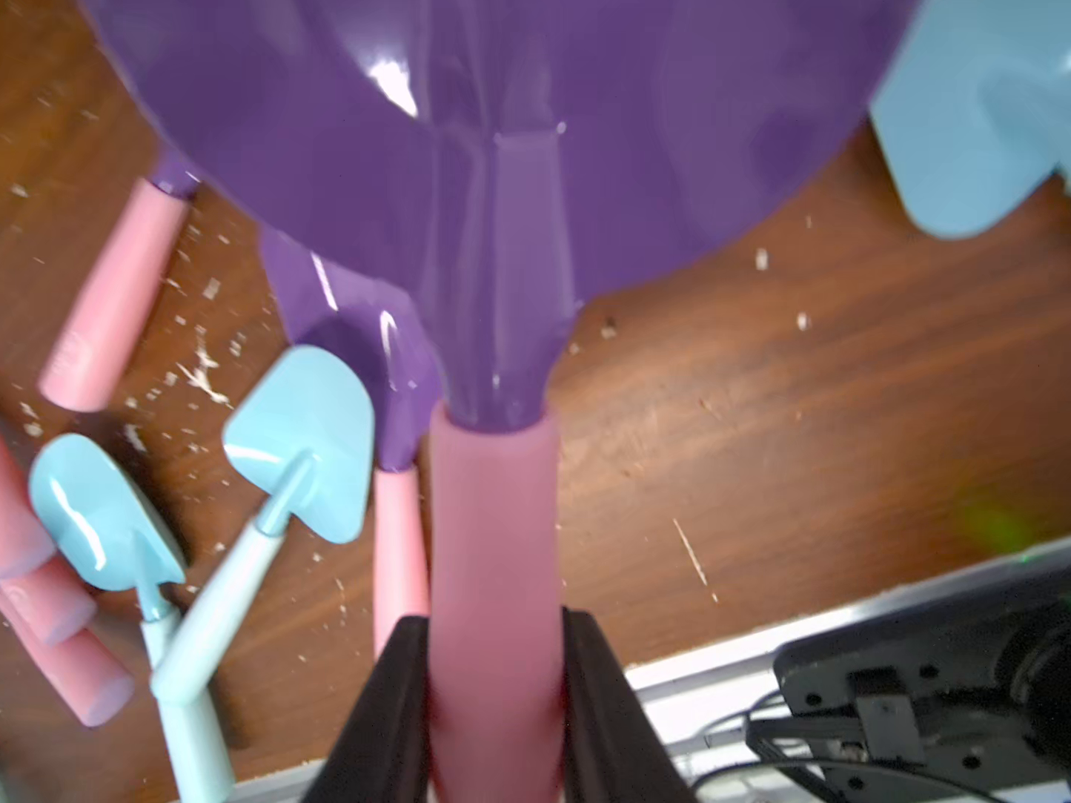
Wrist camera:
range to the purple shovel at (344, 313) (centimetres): 21
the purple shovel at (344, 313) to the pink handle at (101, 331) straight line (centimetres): 11
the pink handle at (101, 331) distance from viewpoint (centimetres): 22
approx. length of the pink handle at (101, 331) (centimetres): 11
